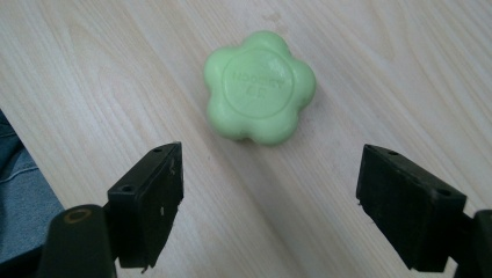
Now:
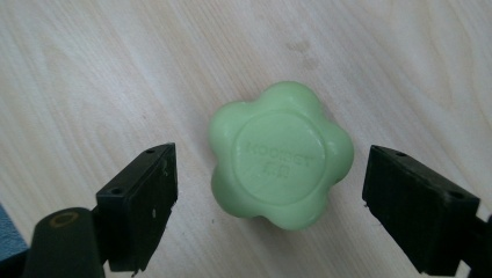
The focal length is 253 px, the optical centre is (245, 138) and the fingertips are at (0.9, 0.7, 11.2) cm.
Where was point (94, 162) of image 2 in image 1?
[117, 127]
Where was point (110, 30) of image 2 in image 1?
[123, 9]
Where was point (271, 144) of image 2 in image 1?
[251, 72]
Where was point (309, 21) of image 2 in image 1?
out of view
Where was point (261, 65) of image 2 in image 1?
[243, 32]
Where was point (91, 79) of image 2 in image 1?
[108, 49]
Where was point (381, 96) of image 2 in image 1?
[339, 52]
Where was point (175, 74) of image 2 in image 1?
[175, 41]
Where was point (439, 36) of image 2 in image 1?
[378, 6]
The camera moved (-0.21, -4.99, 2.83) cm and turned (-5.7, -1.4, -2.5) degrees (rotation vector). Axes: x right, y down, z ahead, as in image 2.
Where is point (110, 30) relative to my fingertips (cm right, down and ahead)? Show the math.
Same point in image 1: (123, 9)
Lens distortion: small
Corrected for the turn = (123, 9) rotated by (5.7, 1.4, 2.5) degrees = (130, -28)
Shift in y = -28 − 30 = -58 px
Pixels from centre = -28 − 138 = -166 px
Depth = (focal length × move down − pixels from centre × move ahead) ÷ shift = (253 × (-4.99) − (-166) × 2.83) ÷ (-58) = (-1262.47 − (-469.78)) ÷ (-58) = -792.69 ÷ (-58) = 13.7 cm
Right of the camera = (x − centre x) × depth ÷ focal length = (110 − 245) × 13.7 ÷ 253 = -7.3 cm
Down from the camera = (y − centre y) × depth ÷ focal length = (30 − 138) × 13.7 ÷ 253 = -5.8 cm
From the fingertips = (right, down, depth) − fingertips = (-7.3, -5.8, 13.7) − (0.9, 0.7, 11.2) = (-8.2, -6.5, 2.5) cm
Would the fingertips close on that exact spot? no
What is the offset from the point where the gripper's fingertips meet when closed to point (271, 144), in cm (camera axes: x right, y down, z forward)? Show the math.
Same point in image 1: (251, 72)
Lens distortion: small
Corrected for the turn = (251, 72) rotated by (5.7, 1.4, 2.5) degrees = (261, 45)
Shift in y = 45 − 144 = -99 px
Pixels from centre = 45 − 138 = -93 px
Depth = (focal length × move down − pixels from centre × move ahead) ÷ shift = (253 × (-4.99) − (-93) × 2.83) ÷ (-99) = (-1262.47 − (-263.19)) ÷ (-99) = -999.28 ÷ (-99) = 10.1 cm
Right of the camera = (x − centre x) × depth ÷ focal length = (271 − 245) × 10.1 ÷ 253 = 1.0 cm
Down from the camera = (y − centre y) × depth ÷ focal length = (144 − 138) × 10.1 ÷ 253 = 0.2 cm
From the fingertips = (right, down, depth) − fingertips = (1.0, 0.2, 10.1) − (0.9, 0.7, 11.2) = (0.1, -0.5, -1.1) cm
Would the fingertips close on that exact spot? yes
